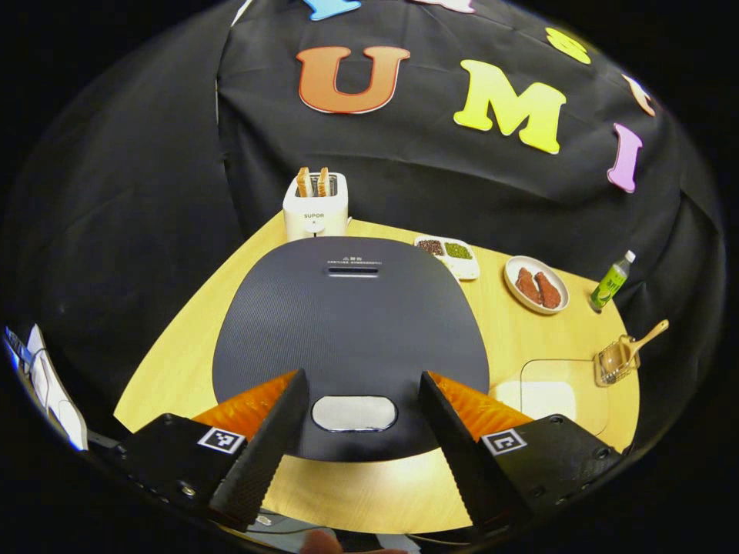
Relative to the camera, is point x=531, y=426 farther off than point x=483, y=368?
=> no
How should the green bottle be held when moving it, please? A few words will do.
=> Upright, gripped around its body
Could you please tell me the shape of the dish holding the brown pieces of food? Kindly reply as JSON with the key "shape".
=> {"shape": "round"}
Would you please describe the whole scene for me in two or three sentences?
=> A light wooden table holds a white toaster with bread in it, a divided tray of small food pieces, a dish of brown food, a green bottle and a wire basket with a wooden-handled utensil. A large dark board lies in the middle, with two black gripper fingers in front of it. Behind the table hangs a black cloth decorated with colourful letters.
So how far away from us is the toaster at x=315, y=207 in this picture? Measure in mm. Tell me briefly.
=> It's 404mm away.
Let me know the depth of the spot at x=349, y=322. Measure in mm. Tell me briefly.
=> I'd say 184mm.
What distance separates the wooden counter at x=188, y=339 from the camera? Measure in mm. Tell me briefly.
=> Roughly 336mm from the viewpoint.
